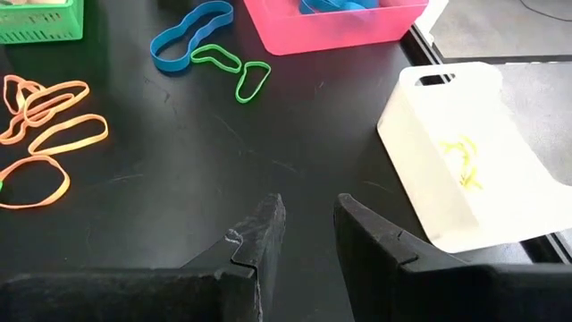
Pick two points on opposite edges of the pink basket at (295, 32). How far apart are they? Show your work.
True size ≈ 23.6 cm
Edges: (256, 27), (409, 27)
Size in the image = 409 - 256 = 153 px
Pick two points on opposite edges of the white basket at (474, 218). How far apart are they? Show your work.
True size ≈ 19.5 cm
Edges: (430, 66), (513, 241)
Size in the image = √((513 - 430)² + (241 - 66)²) = 194 px
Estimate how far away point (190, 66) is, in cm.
38.0
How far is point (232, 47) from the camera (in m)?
0.408
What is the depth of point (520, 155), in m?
0.317
